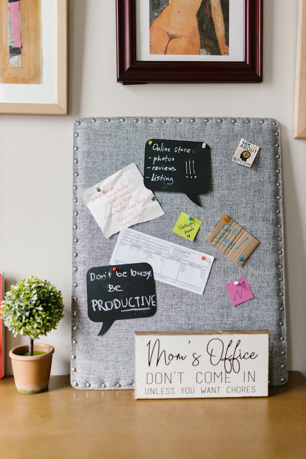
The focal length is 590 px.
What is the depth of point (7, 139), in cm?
131.0
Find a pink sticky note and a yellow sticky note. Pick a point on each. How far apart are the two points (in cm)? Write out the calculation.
Pink sticky note: at (239, 291), depth ≈ 127.7 cm
Yellow sticky note: at (187, 226), depth ≈ 127.6 cm
Gap in the image plane ≈ 18.2 cm
Depth gap = 127.7 - 127.6 = 0.1 cm
Distance = sqrt(gap in the image plane^2 + depth gap^2) = sqrt(18.2^2 + 0.1^2) = 18.2 cm
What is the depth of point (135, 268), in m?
1.272
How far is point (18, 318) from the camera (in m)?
1.204
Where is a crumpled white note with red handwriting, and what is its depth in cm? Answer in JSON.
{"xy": [121, 201], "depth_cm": 127.9}
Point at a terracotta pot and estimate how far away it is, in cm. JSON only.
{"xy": [32, 368], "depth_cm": 122.2}
